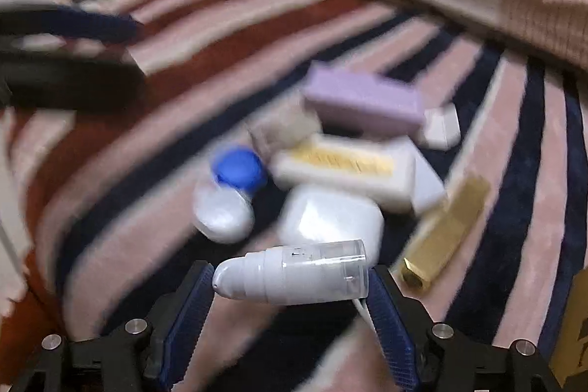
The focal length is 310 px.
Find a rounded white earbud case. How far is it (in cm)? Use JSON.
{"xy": [329, 215], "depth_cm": 15.8}
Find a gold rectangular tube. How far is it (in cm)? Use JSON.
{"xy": [445, 230], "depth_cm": 15.4}
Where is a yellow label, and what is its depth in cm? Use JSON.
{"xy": [344, 163], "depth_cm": 17.7}
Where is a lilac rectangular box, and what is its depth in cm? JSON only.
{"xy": [363, 97], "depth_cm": 20.0}
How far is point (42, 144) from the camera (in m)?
0.225
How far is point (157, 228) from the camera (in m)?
0.172
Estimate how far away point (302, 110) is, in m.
0.229
